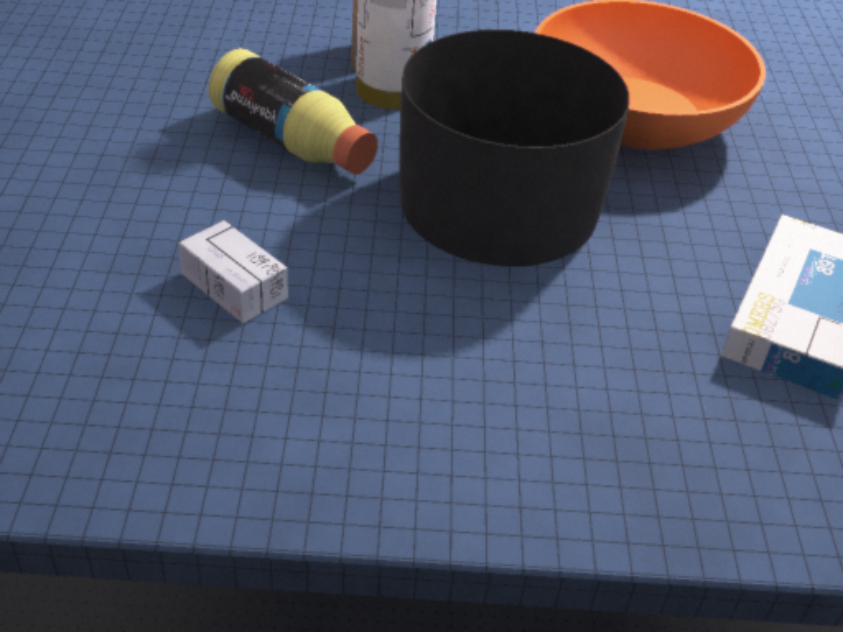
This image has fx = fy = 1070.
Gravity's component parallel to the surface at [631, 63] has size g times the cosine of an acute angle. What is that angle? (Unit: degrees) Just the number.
51
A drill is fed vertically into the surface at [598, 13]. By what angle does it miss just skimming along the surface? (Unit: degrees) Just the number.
9
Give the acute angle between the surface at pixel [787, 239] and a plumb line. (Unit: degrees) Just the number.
90
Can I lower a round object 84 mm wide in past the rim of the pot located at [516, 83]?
yes
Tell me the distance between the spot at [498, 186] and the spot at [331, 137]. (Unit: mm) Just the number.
137
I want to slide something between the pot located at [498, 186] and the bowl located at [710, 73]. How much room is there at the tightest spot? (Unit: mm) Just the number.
5
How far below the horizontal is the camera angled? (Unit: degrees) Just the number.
42
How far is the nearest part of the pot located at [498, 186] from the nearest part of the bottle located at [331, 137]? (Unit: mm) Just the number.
19
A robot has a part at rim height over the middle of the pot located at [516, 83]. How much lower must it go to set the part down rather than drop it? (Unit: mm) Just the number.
88
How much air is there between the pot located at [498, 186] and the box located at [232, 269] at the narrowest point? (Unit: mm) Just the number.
101
